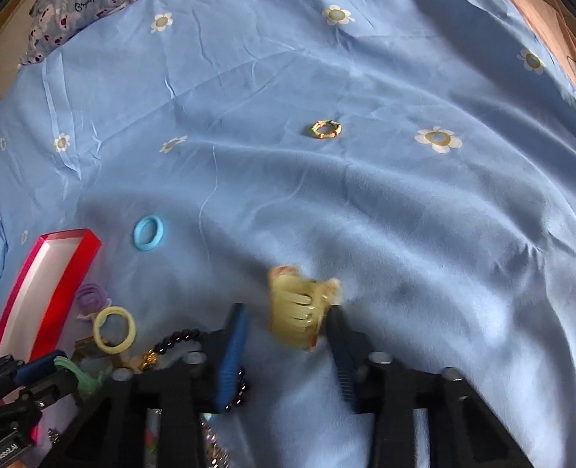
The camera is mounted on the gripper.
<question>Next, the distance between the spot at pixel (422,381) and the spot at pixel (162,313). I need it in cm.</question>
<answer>15.9 centimeters.</answer>
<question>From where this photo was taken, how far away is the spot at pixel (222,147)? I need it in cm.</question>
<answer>24.6 centimeters.</answer>
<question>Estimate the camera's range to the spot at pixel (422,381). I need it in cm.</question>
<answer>6.4 centimeters.</answer>
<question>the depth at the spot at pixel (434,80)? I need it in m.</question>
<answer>0.261 meters.</answer>
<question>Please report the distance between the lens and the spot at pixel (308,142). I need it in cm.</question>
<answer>22.6 centimeters.</answer>
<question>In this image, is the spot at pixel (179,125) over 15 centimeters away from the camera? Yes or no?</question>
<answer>Yes.</answer>
